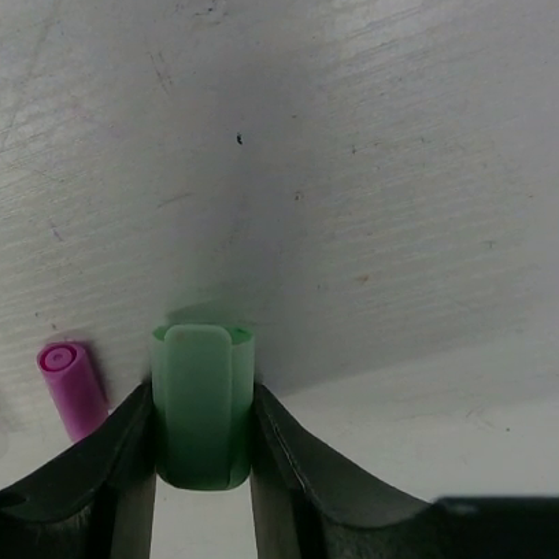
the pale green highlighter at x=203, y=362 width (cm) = 2.2
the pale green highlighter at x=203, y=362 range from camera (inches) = 4.8
